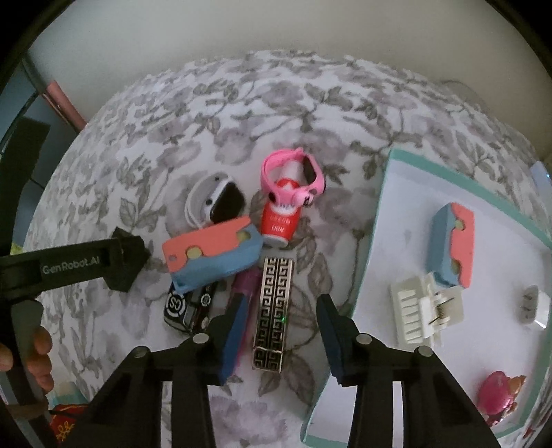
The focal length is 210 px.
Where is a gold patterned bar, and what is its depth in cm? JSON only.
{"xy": [269, 344], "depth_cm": 12.9}
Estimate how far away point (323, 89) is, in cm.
23.3
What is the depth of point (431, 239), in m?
0.145
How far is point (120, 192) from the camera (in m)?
0.224
